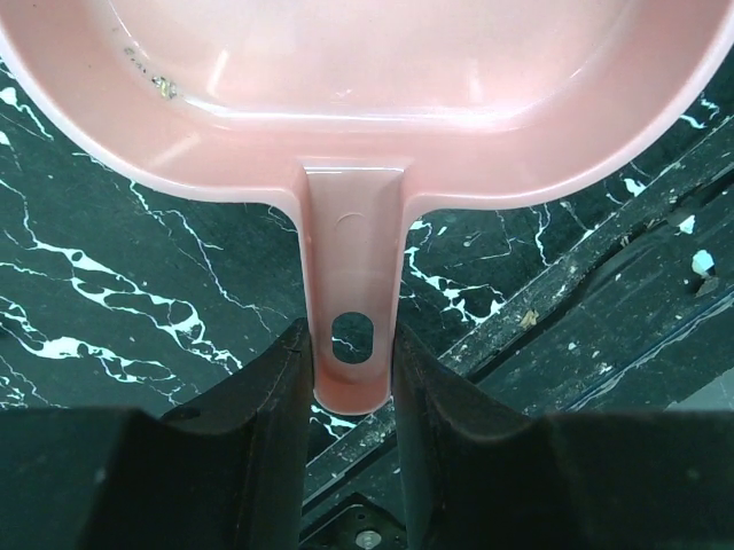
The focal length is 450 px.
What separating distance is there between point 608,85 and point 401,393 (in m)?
0.09

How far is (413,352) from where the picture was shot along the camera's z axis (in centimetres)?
11.1

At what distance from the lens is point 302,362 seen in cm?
10.7

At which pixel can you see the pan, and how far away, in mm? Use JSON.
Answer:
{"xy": [344, 103], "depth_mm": 121}

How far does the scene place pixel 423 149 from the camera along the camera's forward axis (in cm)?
11.5

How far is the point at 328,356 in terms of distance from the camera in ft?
0.47

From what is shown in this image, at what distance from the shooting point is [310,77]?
0.12 m

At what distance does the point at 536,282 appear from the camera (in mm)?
271

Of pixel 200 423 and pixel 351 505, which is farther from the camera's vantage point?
pixel 351 505

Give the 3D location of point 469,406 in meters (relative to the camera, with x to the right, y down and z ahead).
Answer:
(0.020, 0.023, 0.079)

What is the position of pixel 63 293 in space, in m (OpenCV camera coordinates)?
(-0.168, 0.009, 0.253)

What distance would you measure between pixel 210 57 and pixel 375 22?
0.142 ft

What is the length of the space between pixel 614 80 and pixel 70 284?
10.66 inches

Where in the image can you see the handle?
(352,344)

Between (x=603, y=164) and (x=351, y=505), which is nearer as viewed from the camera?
(x=603, y=164)

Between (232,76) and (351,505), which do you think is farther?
(351,505)

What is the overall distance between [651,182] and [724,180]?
0.05 metres

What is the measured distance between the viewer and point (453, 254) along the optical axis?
0.26m

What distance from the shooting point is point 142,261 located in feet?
0.81
